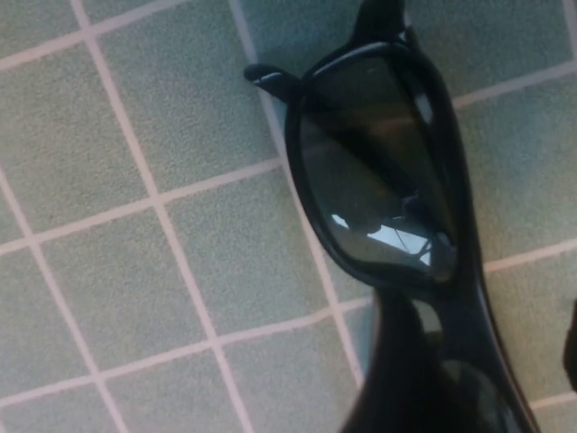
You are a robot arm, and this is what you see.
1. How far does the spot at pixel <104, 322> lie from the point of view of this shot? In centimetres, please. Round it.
It's roughly 18 centimetres from the lens.
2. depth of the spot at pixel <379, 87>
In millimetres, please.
Roughly 149 millimetres.
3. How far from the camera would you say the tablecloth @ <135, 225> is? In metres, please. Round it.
It's about 0.17 metres away.
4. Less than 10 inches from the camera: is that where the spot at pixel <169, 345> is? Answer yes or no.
Yes.
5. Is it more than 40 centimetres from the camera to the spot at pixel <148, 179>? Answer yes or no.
No.
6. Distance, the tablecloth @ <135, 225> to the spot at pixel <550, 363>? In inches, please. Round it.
About 5 inches, straight-line.
